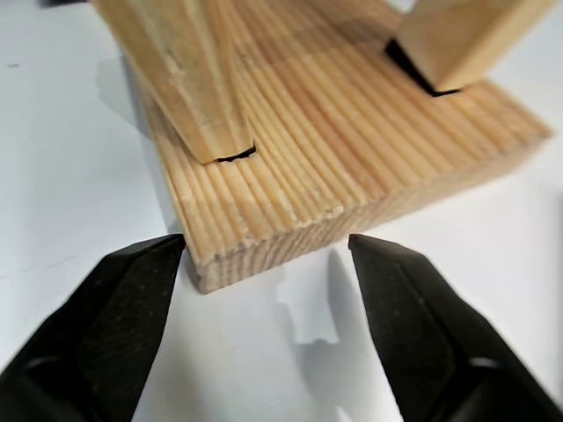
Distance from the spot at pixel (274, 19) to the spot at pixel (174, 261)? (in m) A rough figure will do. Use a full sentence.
The actual distance between the spot at pixel (174, 261) and the spot at pixel (274, 19) is close to 0.16 m.
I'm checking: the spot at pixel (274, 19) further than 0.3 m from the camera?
no
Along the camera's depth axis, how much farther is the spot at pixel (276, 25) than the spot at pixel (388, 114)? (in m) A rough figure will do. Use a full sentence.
The spot at pixel (276, 25) sits deeper in the scene than the spot at pixel (388, 114), by 0.03 m.
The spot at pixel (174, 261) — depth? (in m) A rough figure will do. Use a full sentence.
The spot at pixel (174, 261) has a depth from the camera of 0.09 m.
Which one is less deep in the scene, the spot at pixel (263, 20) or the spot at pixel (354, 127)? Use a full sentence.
The spot at pixel (263, 20) and the spot at pixel (354, 127) differ in depth, and the closer of them is the spot at pixel (354, 127).
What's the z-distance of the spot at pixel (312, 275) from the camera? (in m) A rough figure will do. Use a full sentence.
In camera coordinates, the spot at pixel (312, 275) has a depth of 0.12 m.
